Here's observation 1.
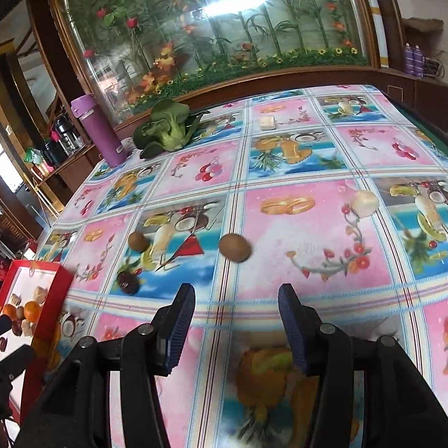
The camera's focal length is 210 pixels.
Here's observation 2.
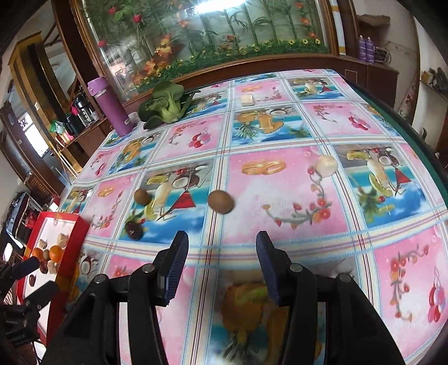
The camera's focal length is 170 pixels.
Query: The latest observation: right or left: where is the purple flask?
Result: Left.
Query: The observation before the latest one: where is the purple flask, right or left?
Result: Left.
